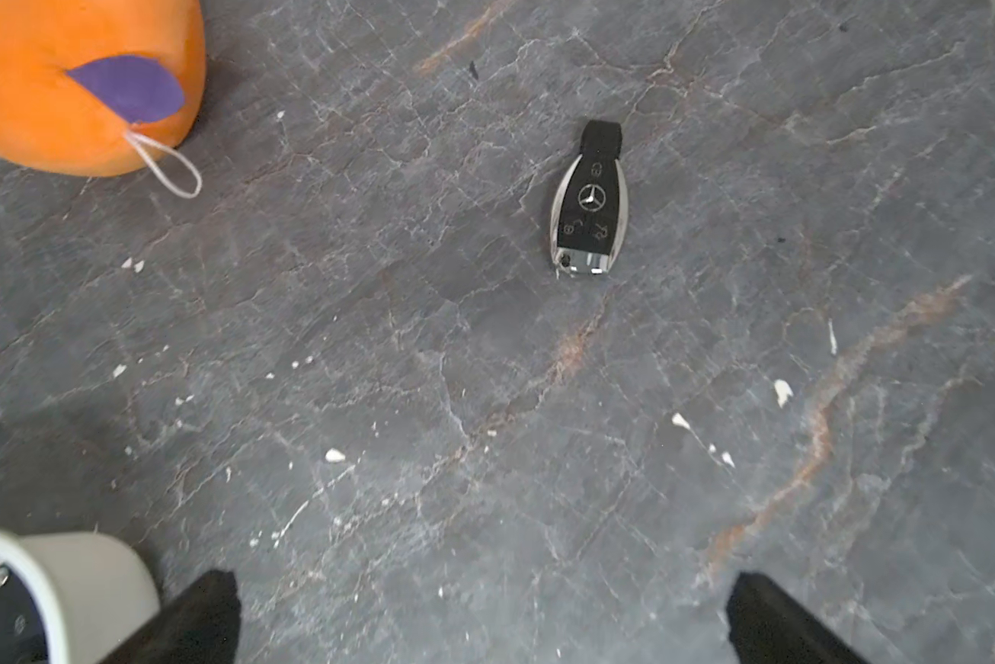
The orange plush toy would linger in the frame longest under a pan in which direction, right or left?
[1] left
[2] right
[1] left
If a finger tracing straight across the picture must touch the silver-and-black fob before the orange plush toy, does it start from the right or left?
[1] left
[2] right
[2] right
